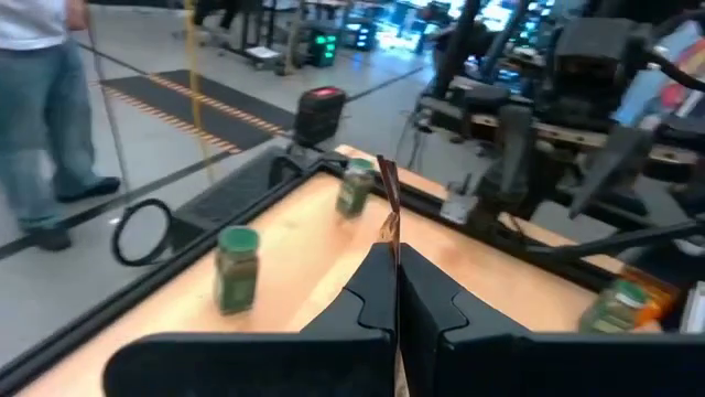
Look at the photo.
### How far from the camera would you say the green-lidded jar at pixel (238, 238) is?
approximately 40.1 cm

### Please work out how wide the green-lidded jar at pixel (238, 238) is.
approximately 4.7 cm

